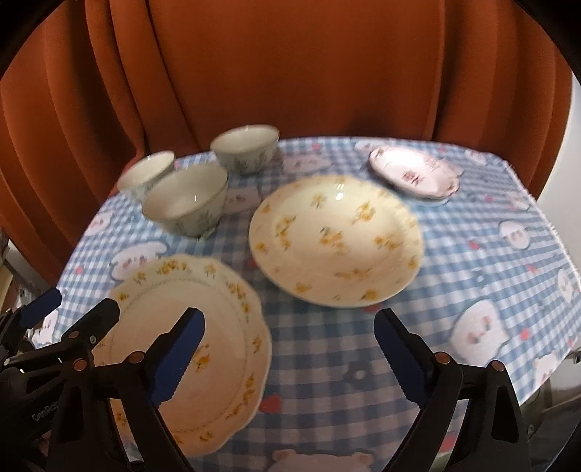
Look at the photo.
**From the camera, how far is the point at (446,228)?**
About 283 millimeters

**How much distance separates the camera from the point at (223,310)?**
About 212 millimeters

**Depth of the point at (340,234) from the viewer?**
About 279 millimeters

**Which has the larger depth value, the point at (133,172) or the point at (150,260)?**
The point at (133,172)

